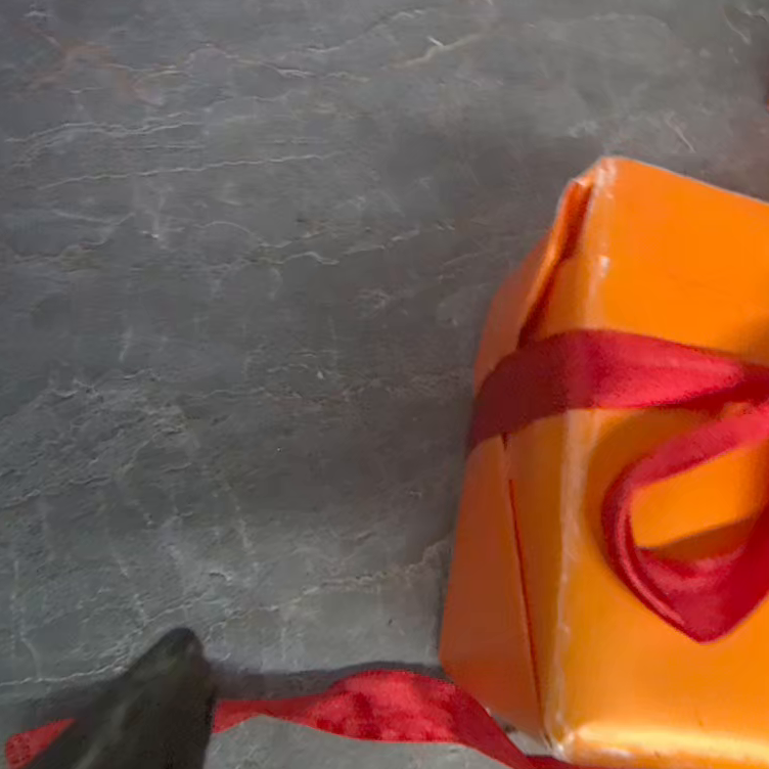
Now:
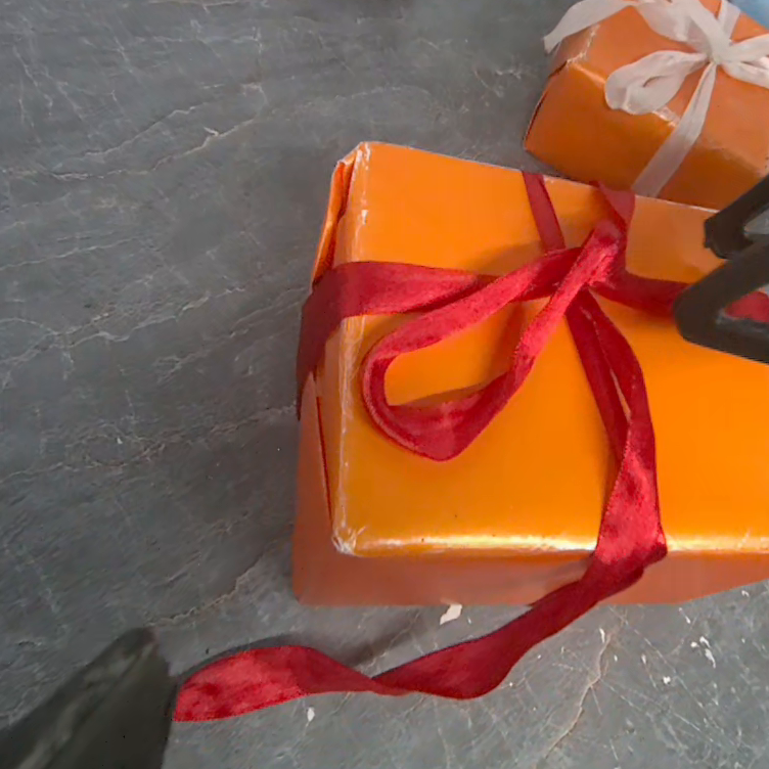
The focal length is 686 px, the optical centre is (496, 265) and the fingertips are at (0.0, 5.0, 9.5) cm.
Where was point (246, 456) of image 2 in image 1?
[444, 416]
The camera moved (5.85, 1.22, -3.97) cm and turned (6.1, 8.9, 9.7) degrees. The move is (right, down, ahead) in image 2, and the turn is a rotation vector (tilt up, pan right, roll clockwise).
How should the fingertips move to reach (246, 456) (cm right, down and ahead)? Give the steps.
In image 1: (444, 416)
Lens distortion: small
With the camera's turn undone = (444, 416) rotated by (-6.1, -8.9, -9.7) degrees = (366, 515)
Shift in x = 366 − 246 = 120 px
Pixels from centre = 366 − 496 = -130 px
Depth = (focal length × move right − pixels from centre × move ahead) / shift = (686 × 5.85 − (-130) × (-3.97)) / 120 = (4013.1 − 516.1) / 120 = 3497 / 120 = 29.1 cm
Right of the camera ≈ -10.6 cm
Down from the camera ≈ 7.6 cm
From the fingertips = (right, down, depth) − fingertips = (-10.6, 7.6, 29.1) − (0.0, 5.0, 9.5) = (-10.6, 2.6, 19.6) cm
If I closed now, would that point be between the fingertips? no
